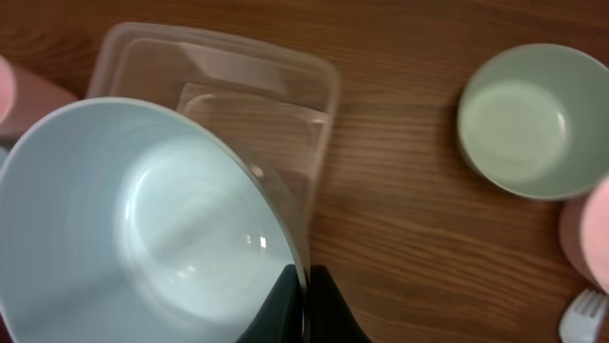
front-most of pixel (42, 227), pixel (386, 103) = Pixel (42, 227)
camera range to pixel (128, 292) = 14.4 centimetres
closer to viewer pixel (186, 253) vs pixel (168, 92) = Pixel (186, 253)
